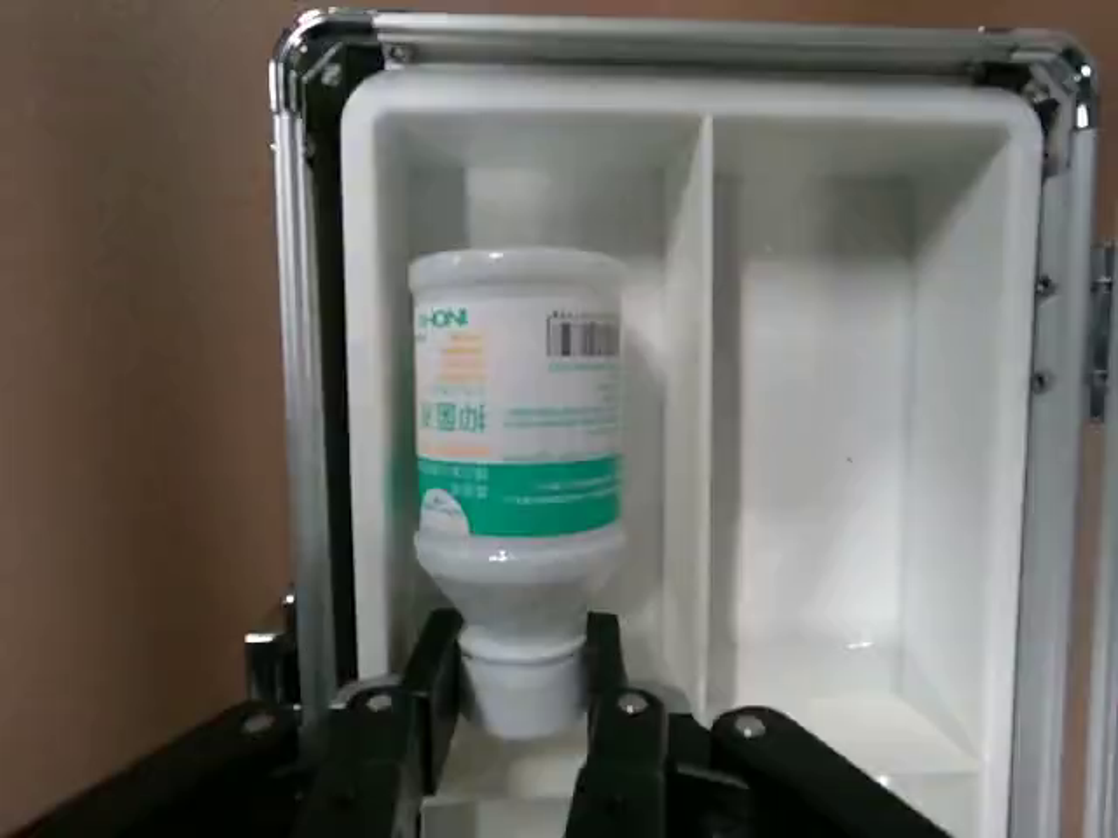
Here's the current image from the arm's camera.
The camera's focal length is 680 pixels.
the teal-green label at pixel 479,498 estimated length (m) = 0.039
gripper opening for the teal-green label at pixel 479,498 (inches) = 0.5
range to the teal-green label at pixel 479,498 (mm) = 125
